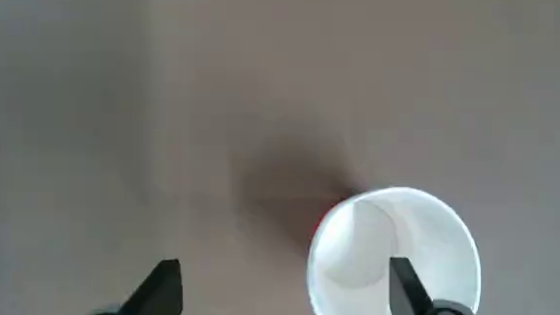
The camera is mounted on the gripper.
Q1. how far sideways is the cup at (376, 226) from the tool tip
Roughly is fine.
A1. right: 50 millimeters

